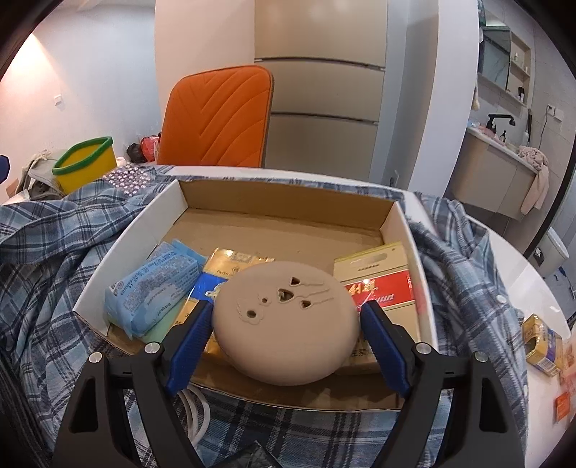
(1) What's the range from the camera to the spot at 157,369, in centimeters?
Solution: Maybe 5.8cm.
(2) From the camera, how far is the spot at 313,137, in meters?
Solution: Its depth is about 0.881m.
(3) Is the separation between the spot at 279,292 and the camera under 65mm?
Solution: No.
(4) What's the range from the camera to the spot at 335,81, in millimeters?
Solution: About 708mm from the camera.
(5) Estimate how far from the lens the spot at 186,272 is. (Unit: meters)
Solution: Somewhere near 0.149m.
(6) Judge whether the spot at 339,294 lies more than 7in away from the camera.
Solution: No.
